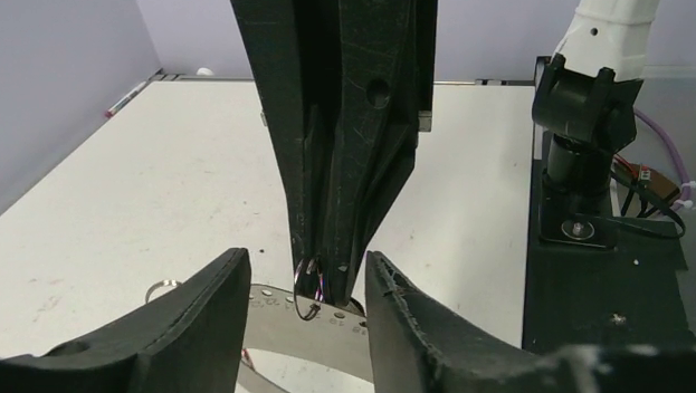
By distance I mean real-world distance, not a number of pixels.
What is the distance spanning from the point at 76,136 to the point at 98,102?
0.082 metres

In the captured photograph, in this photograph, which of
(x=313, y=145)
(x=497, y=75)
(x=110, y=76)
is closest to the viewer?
(x=313, y=145)

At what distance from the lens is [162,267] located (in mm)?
548

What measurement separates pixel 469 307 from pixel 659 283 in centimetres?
17.1

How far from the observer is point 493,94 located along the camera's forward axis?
742 millimetres

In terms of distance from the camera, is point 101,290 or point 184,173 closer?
point 101,290

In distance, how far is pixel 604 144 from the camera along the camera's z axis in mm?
475

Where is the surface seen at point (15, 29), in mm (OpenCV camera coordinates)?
(-506, -254, 705)

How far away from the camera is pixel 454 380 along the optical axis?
0.053 m

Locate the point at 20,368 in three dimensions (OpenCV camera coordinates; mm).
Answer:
(-28, 15, 40)

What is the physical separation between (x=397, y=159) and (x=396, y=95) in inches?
1.29

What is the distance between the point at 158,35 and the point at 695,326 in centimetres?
98.3

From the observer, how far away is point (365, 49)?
0.157 metres

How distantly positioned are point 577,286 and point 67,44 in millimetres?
841

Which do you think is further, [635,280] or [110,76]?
[110,76]

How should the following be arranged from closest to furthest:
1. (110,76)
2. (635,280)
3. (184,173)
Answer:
(635,280) → (184,173) → (110,76)

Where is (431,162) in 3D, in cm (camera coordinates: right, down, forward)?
(10.8, -4.4, 63.3)

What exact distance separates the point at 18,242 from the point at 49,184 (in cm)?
12.7

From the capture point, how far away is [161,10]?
0.933 m

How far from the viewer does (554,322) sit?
1.417ft

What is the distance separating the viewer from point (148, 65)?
0.990m

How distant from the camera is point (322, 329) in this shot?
182 millimetres

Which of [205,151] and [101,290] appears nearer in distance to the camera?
[101,290]
